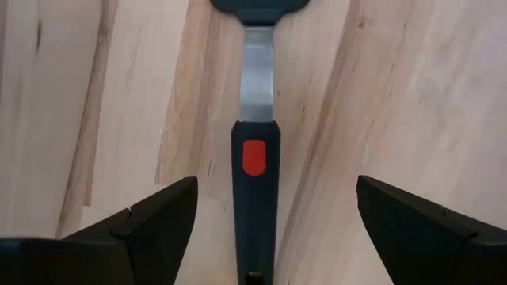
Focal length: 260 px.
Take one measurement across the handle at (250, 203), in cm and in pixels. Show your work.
True size ≈ 2.4 cm
Edges: (234, 203), (276, 203)
Apparent size = 276 − 234 = 42 px
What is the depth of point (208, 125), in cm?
16.1
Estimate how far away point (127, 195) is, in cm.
17.1
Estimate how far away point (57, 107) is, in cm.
16.5
